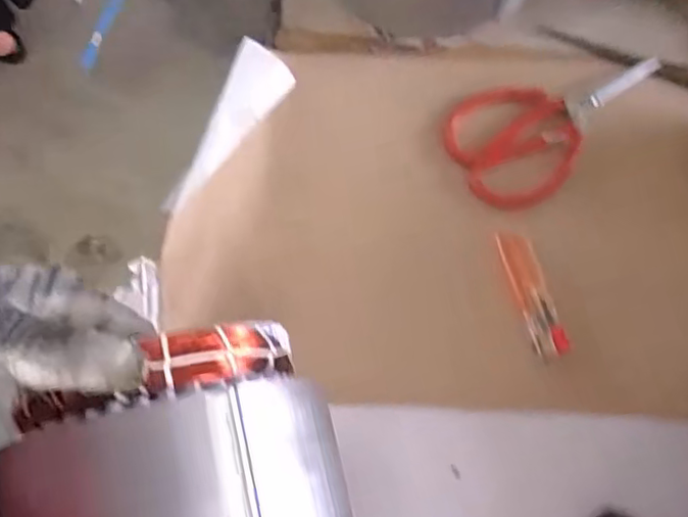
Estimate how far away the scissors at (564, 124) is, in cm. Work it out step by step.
Opposite edges: (450, 112), (658, 70)
Actual size across the line of sight: about 14.8 cm
Size in the image = sqrt((658 - 450)^2 + (112 - 70)^2) = 212 px
Focal length: about 630 px
Distance from the camera = focal length * actual size / size in the image = 630 * 14.8 / 212 = 44.0 cm
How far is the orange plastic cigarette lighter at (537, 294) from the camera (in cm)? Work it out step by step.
Opposite edges: (508, 233), (555, 355)
Actual size across the line of sight: about 8.5 cm
Size in the image = sqrt((555 - 508)^2 + (355 - 233)^2) = 131 px
Distance from the camera = focal length * actual size / size in the image = 630 * 8.5 / 131 = 40.9 cm
